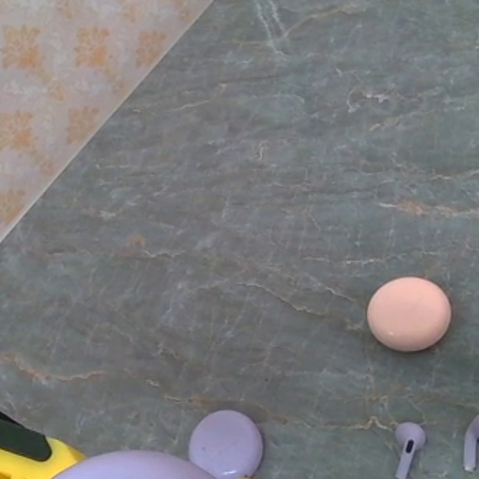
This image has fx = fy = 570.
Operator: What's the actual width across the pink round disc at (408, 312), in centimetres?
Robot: 5 centimetres
